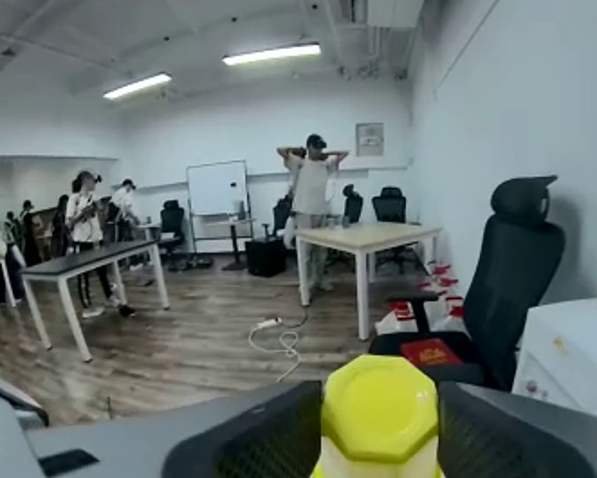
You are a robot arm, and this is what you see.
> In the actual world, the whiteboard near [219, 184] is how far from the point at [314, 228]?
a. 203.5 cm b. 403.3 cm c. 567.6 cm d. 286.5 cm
d
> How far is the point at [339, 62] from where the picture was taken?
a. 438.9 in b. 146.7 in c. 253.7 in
b
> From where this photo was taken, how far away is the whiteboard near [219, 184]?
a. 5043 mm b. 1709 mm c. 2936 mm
a
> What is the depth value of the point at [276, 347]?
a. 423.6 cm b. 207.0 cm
b
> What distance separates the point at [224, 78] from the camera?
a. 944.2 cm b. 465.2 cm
b
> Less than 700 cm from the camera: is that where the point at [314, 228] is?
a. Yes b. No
a
